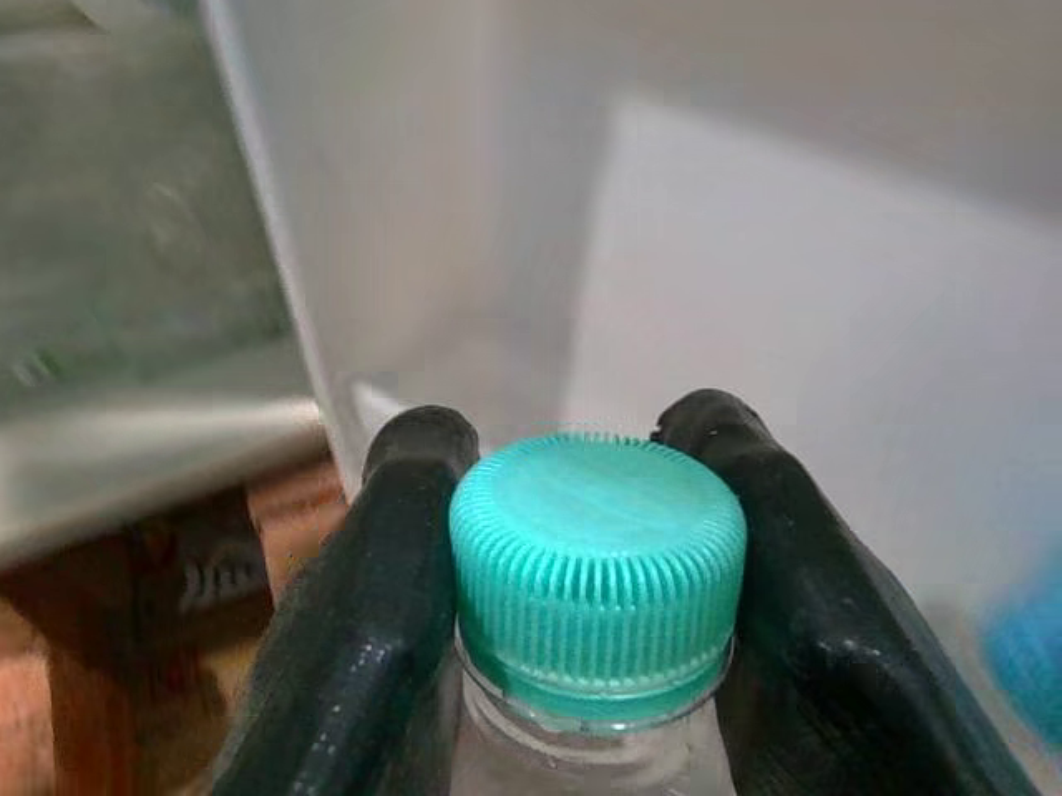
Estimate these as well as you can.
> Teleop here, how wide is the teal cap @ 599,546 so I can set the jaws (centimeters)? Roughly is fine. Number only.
3
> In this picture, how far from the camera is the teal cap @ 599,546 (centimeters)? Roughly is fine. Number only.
6
